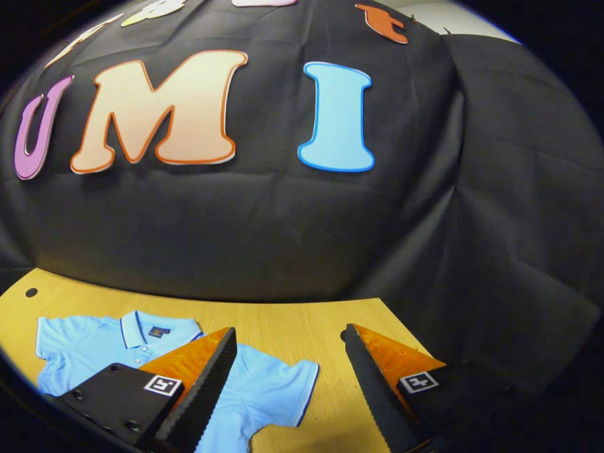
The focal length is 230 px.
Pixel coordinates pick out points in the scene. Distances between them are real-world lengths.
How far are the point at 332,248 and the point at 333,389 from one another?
1.081 feet

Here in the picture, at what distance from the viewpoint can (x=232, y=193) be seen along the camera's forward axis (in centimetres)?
38.5

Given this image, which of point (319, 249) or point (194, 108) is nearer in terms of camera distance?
point (194, 108)

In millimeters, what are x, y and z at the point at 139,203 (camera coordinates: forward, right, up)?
(336, -311, 53)

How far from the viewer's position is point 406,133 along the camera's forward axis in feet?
1.472

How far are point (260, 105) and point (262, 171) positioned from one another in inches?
5.84

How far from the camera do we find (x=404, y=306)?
0.653 meters

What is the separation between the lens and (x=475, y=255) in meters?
0.523

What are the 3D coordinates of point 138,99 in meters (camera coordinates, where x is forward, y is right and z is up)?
(0.256, -0.305, 0.280)

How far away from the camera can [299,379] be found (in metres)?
0.274

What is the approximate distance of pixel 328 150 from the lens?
1.326ft

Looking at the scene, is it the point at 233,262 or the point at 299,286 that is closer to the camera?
the point at 233,262

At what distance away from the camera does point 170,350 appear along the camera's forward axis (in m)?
0.271

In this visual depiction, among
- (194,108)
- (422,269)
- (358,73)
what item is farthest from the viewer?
(422,269)

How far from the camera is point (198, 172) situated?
35.4 cm

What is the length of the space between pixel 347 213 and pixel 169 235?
37.1 cm

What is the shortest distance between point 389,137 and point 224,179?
0.368 m

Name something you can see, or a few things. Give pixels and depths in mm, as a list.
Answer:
- light blue shirt [265, 392]: 240 mm
- wooden table [293, 324]: 418 mm
- collar [141, 327]: 309 mm
